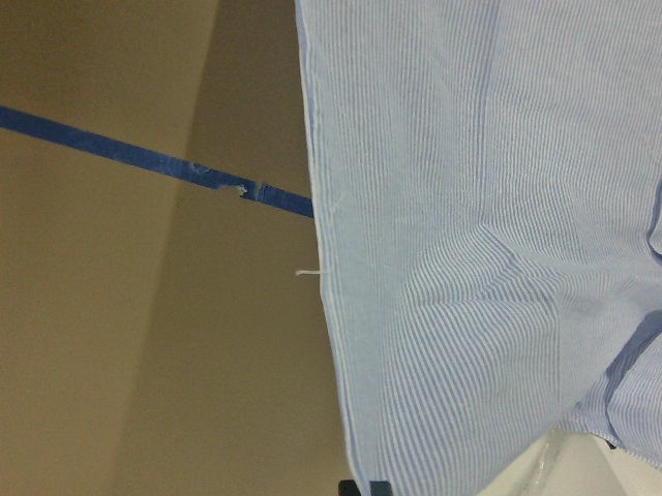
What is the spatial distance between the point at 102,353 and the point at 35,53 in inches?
5.94

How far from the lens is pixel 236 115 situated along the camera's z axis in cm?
24.7

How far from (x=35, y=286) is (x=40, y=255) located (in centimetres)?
1.6

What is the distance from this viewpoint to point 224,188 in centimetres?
25.1

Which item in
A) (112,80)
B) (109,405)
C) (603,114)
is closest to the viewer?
(112,80)

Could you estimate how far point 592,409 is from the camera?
290 mm

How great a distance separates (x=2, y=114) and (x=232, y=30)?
115 mm

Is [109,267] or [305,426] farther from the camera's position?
[305,426]

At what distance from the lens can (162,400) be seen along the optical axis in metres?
0.263

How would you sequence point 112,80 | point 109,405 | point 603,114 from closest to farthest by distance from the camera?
point 112,80
point 109,405
point 603,114

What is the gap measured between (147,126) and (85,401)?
148 mm

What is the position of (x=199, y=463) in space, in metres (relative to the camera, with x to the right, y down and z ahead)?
(-0.076, 0.121, 0.274)

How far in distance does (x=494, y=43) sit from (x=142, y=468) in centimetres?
29.9

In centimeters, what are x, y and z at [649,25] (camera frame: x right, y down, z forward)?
(18.4, -13.1, 27.6)

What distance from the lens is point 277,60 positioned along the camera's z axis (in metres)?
0.246

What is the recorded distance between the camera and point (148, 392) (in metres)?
0.260

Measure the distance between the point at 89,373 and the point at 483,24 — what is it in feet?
0.899

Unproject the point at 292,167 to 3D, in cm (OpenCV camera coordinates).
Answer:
(-2.1, -4.4, 25.6)

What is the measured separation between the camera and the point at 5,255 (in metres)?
0.234

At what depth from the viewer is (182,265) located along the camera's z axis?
0.828 feet

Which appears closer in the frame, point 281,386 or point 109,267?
point 109,267

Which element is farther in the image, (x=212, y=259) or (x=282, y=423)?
(x=282, y=423)

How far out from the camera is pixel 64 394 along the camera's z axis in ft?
0.823
